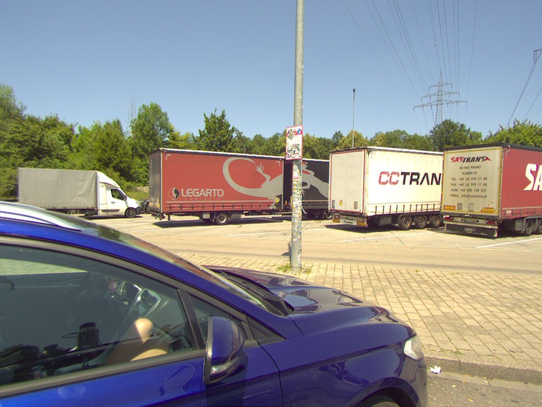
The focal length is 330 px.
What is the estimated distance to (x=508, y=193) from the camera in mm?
15110

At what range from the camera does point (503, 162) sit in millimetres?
15003

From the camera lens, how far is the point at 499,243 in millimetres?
13301

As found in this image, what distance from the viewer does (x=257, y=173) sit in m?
20.3

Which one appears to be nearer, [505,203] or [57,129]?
[505,203]

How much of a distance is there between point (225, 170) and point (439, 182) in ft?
36.3

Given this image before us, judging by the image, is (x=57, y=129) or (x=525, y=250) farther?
(x=57, y=129)

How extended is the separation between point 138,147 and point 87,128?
9796mm

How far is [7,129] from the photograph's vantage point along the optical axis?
3585 cm

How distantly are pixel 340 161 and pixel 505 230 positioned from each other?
878 centimetres

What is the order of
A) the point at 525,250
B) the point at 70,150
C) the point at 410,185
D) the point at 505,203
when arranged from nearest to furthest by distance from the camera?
the point at 525,250
the point at 505,203
the point at 410,185
the point at 70,150

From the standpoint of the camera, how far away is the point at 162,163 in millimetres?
17029

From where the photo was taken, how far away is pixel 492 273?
662 centimetres

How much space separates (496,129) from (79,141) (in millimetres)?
51015

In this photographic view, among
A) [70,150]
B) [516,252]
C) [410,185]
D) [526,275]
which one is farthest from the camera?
[70,150]

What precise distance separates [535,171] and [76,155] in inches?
1689

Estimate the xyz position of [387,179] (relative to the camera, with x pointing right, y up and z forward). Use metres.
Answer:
(5.76, 1.13, 16.98)

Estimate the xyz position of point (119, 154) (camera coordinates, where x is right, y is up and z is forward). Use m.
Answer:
(-16.91, 5.24, 36.29)

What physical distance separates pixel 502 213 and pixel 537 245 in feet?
8.99

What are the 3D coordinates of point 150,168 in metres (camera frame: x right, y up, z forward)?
(-6.63, 1.82, 17.99)

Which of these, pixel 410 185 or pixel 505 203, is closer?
pixel 505 203

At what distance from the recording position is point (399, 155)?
57.1 feet

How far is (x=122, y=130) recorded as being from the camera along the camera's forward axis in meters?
44.1
